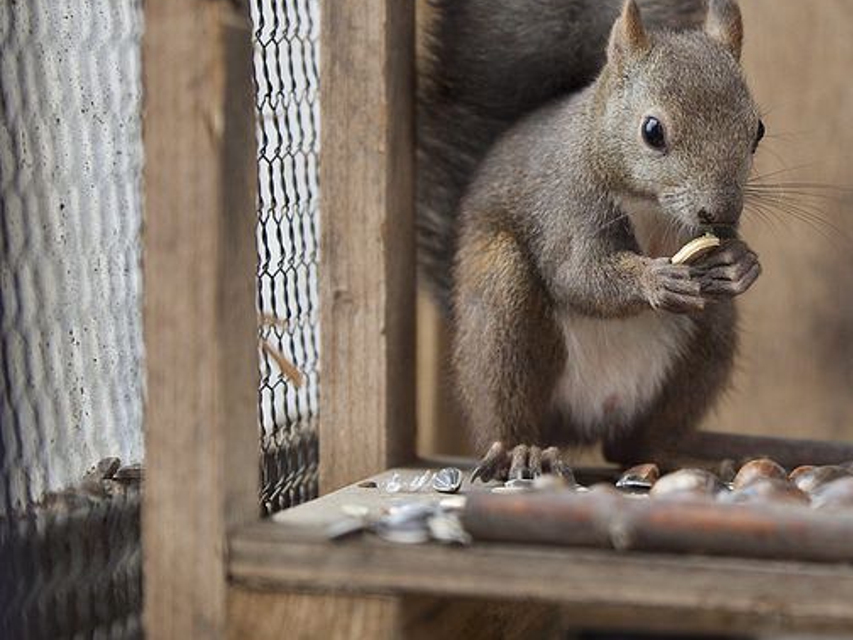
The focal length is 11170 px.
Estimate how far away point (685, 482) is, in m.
2.999
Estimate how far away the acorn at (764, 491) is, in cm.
297.0
